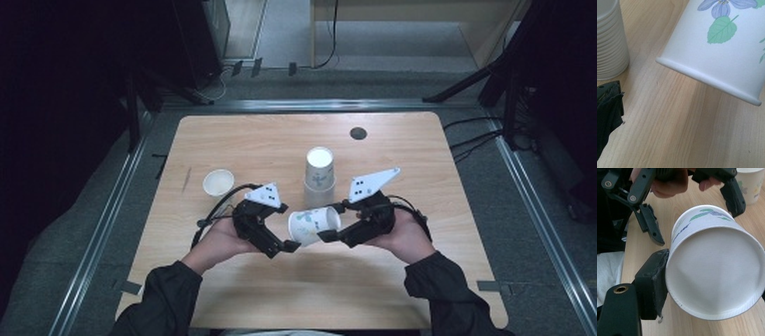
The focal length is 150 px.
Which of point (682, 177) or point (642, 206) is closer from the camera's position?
point (642, 206)

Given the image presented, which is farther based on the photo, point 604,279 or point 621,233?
point 621,233

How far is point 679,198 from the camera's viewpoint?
1.336ft

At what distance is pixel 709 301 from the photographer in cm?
8.3

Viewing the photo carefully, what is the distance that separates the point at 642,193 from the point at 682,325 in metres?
0.17

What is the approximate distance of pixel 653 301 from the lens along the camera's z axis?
0.07 m

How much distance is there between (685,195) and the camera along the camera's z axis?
16.05 inches

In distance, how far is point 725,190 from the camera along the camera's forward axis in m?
0.17

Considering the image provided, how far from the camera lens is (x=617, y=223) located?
38.3 cm

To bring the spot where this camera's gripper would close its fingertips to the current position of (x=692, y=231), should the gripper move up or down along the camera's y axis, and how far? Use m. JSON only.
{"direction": "up", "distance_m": 0.018}

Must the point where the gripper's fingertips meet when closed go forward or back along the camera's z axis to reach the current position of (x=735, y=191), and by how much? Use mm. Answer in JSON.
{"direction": "forward", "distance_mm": 43}

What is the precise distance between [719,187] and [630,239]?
262 mm

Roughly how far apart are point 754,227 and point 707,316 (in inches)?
9.75

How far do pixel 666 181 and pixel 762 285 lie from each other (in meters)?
0.18

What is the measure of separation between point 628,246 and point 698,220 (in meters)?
0.28

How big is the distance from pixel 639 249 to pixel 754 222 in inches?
9.52

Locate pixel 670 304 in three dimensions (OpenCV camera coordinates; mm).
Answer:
(-15, 80, 235)

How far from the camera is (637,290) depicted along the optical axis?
2.89 inches

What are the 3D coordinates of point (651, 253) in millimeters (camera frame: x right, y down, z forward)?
(-58, 3, 310)

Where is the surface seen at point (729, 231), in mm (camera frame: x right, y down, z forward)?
(23, -10, 71)

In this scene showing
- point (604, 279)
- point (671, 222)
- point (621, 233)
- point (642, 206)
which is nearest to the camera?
point (642, 206)

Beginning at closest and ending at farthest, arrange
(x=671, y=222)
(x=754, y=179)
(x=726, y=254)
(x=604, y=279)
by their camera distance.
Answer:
(x=726, y=254) < (x=754, y=179) < (x=604, y=279) < (x=671, y=222)

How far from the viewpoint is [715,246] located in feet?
0.24

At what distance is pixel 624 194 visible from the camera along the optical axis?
0.20 metres

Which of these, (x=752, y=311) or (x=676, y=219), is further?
(x=676, y=219)

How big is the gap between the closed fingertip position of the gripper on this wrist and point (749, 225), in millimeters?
219

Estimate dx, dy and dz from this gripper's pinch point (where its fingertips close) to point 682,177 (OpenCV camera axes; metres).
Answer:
(-0.021, -0.107, 0.092)
